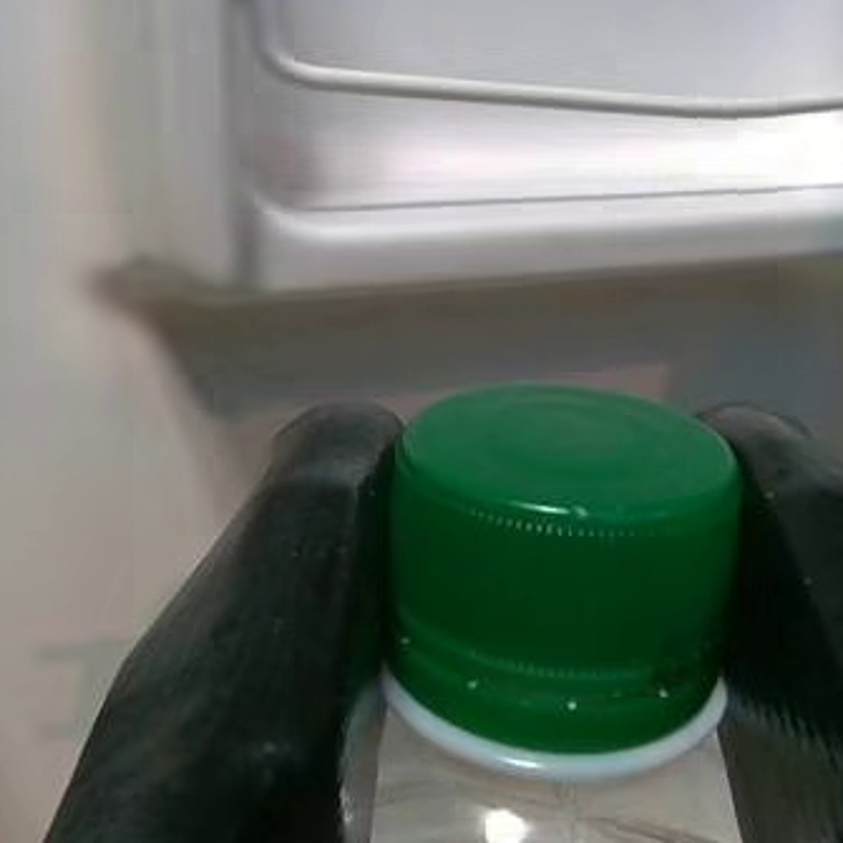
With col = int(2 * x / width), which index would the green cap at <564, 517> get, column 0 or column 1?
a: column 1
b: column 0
a
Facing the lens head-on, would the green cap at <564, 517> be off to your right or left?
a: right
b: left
b
